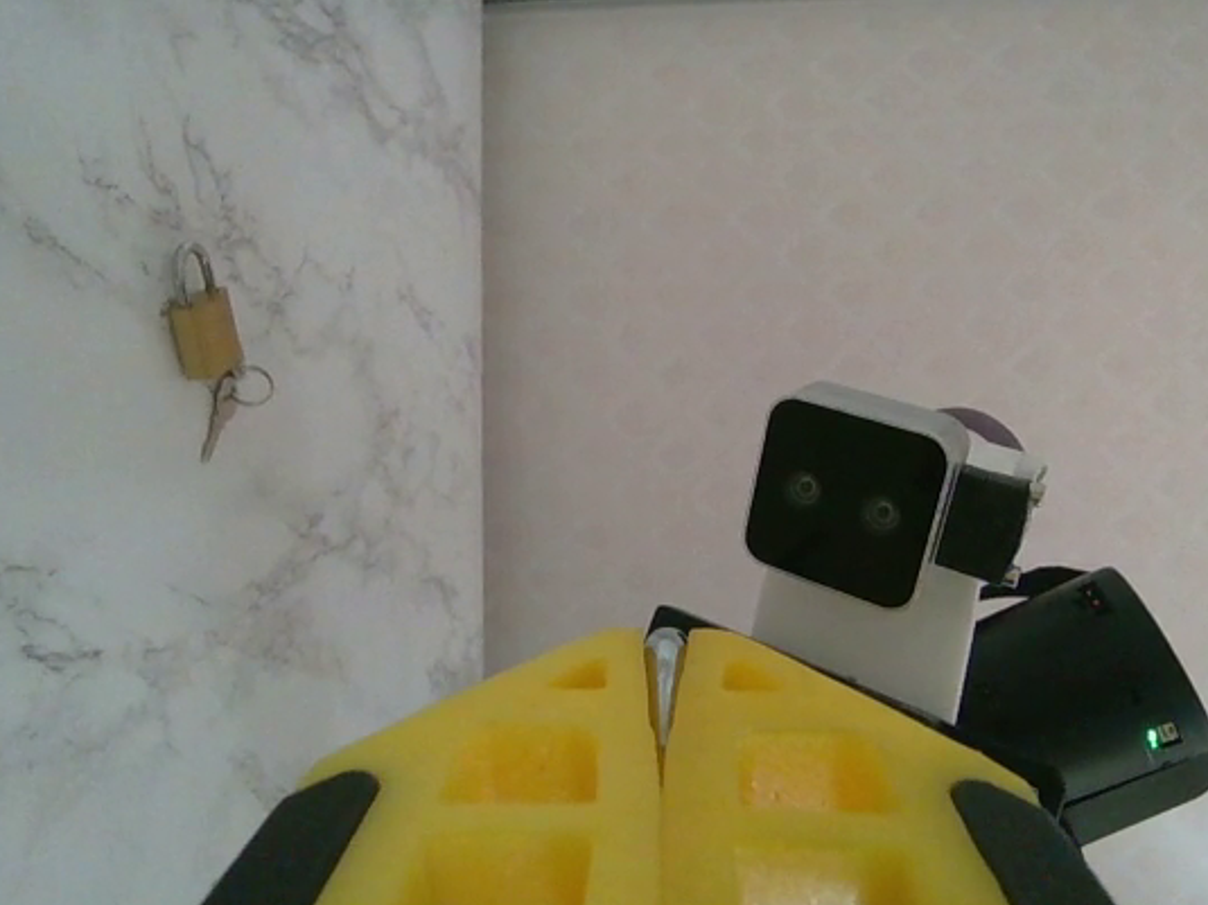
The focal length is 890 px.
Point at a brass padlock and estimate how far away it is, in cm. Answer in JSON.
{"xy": [202, 321], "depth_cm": 28.1}
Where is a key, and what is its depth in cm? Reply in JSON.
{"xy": [222, 398], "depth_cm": 30.6}
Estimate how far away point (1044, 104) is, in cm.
75.2
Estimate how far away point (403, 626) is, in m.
0.490
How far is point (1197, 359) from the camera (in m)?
0.731
